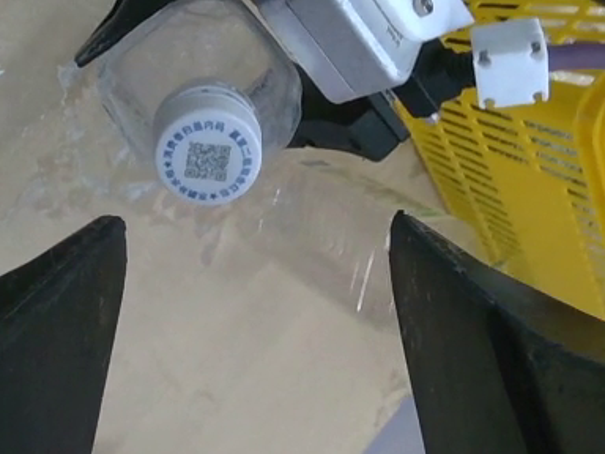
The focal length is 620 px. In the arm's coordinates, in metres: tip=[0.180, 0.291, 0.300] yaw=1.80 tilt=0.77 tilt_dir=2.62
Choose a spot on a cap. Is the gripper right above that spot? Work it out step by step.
Cap: pixel (208, 136)
Spot straight below the gripper: (195, 188)
Offset right in the image: about 0.004 m
Offset up in the image: about 0.016 m
Image right, in the arm's axes = (cos(yaw), sin(yaw)) = (cos(1.80), sin(1.80)) = (-0.227, 0.974)
Image up, in the arm's axes = (-sin(yaw), cos(yaw)) = (-0.974, -0.227)
Move = offset right * image right + offset up * image up = 0.004 * (-0.227, 0.974) + 0.016 * (-0.974, -0.227) = (-0.016, 0.000) m
New position = tip + move = (0.180, 0.291) + (-0.016, 0.000) = (0.164, 0.291) m
Distance to move = sqrt((-0.016)^2 + 0.000^2) = 0.016 m
Lined up (within 0.02 m)? 0.016 < 0.02, so yes
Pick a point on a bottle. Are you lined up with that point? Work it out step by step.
Bottle: pixel (197, 89)
Spot straight below the gripper: (195, 188)
Offset right in the image: about 0.006 m
Offset up in the image: about 0.026 m
Image right, in the arm's axes = (cos(yaw), sin(yaw)) = (cos(1.80), sin(1.80)) = (-0.227, 0.974)
Image up, in the arm's axes = (-sin(yaw), cos(yaw)) = (-0.974, -0.227)
Move = offset right * image right + offset up * image up = 0.006 * (-0.227, 0.974) + 0.026 * (-0.974, -0.227) = (-0.027, 0.000) m
New position = tip + move = (0.180, 0.291) + (-0.027, 0.000) = (0.153, 0.291) m
Distance to move = sqrt((-0.027)^2 + 0.000^2) = 0.027 m
Lined up (within 0.02 m)? 0.027 >= 0.02, so no
